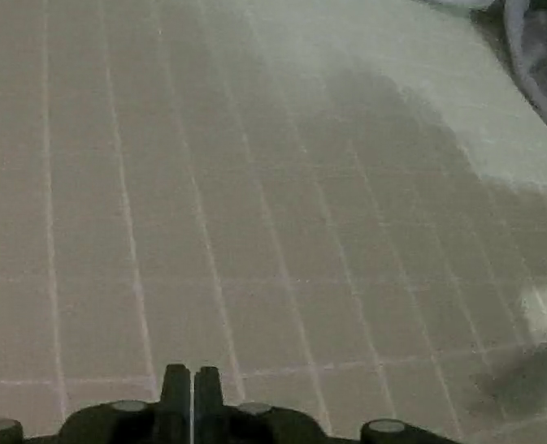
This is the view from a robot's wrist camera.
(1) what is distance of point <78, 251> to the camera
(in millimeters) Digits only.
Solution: 260
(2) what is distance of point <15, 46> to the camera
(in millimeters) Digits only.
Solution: 326
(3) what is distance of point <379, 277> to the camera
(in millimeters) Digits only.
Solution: 332
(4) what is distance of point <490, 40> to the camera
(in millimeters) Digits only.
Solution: 603
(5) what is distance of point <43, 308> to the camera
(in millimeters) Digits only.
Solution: 237
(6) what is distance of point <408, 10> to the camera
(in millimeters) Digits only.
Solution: 559
